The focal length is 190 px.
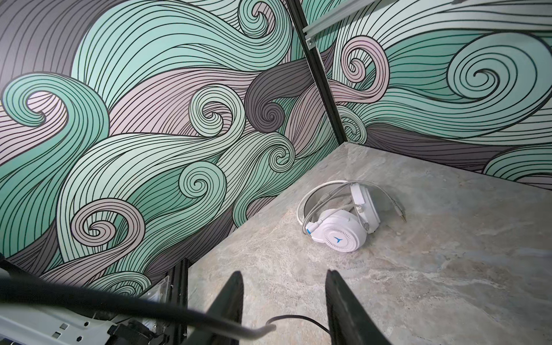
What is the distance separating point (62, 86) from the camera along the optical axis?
0.463m

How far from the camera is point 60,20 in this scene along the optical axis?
438 mm

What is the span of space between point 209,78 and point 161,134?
0.693 ft

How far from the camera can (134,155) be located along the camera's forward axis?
1.828 ft

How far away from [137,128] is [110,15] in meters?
0.252

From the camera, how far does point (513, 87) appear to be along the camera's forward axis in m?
0.324

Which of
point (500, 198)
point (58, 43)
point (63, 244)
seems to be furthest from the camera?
point (63, 244)

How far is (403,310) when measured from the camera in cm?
30.4

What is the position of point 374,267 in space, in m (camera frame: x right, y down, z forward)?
(0.173, 0.175, 0.373)

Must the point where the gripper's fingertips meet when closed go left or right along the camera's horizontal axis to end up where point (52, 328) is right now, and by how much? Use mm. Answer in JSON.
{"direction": "left", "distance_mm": 349}

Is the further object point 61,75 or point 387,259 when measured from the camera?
point 61,75

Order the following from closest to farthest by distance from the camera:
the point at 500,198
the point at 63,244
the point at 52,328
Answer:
the point at 52,328
the point at 500,198
the point at 63,244

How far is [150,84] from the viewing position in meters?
0.529

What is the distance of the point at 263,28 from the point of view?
1.986 ft

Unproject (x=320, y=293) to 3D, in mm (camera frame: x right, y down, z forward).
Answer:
(72, 228, 384)

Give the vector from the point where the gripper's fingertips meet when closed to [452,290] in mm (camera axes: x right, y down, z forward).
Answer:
(257, 122, 200)

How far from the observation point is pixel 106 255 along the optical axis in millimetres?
594

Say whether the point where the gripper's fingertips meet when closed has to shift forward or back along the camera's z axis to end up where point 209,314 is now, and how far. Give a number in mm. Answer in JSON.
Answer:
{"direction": "back", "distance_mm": 34}

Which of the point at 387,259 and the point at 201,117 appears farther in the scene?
the point at 201,117

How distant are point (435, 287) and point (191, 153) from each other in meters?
0.656

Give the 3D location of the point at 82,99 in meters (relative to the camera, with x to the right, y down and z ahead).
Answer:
(-0.501, -0.165, 0.483)

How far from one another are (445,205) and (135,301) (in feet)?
1.667

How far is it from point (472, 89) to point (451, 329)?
0.388 metres

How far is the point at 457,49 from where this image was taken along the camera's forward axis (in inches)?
14.10

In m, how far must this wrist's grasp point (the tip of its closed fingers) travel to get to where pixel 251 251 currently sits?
0.509

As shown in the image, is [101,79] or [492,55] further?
[101,79]

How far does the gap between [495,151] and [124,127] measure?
2.881 feet
